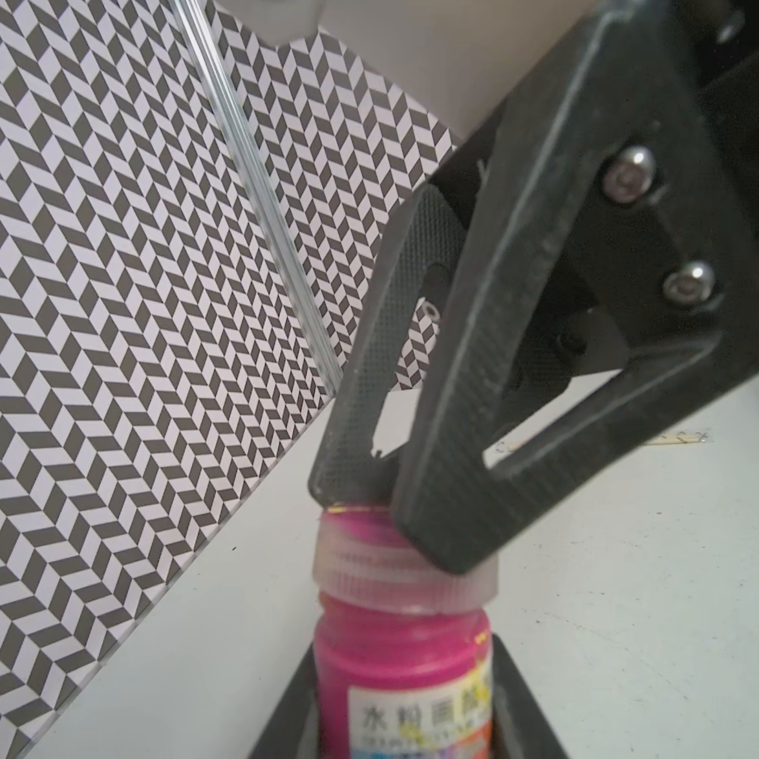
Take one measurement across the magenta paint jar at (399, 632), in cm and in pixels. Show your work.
Physical size ≈ 3.0 cm
Endpoints: (315, 632), (490, 632)
Apparent size = 490 - 315 = 175 px
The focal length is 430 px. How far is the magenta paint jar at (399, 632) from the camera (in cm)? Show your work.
Depth = focal length × physical size / apparent size = 430 × 3.0 / 175 = 7.4 cm
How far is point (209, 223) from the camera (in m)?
0.629
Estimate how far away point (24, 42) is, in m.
0.439
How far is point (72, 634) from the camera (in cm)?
44.8
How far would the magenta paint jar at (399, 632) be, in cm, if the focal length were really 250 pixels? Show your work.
Depth = focal length × physical size / apparent size = 250 × 3.0 / 175 = 4.3 cm
